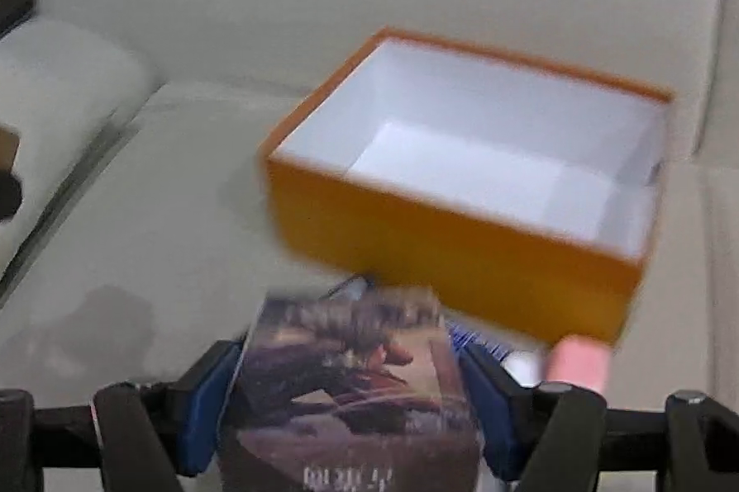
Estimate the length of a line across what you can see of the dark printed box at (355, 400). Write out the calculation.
True size ≈ 4.6 cm
Opposite edges: (227, 404), (467, 398)
Size in the image = √((467 - 227)² + (404 - 398)²) = 240 px
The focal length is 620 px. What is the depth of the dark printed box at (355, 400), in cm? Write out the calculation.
Depth = focal length · true size / size in the image = 620 · 4.6 / 240 = 11.9 cm
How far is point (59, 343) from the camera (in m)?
0.505
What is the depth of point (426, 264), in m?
0.461
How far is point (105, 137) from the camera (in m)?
0.735
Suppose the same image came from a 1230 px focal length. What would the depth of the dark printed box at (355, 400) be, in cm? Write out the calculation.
Depth = focal length · true size / size in the image = 1230 · 4.6 / 240 = 23.6 cm
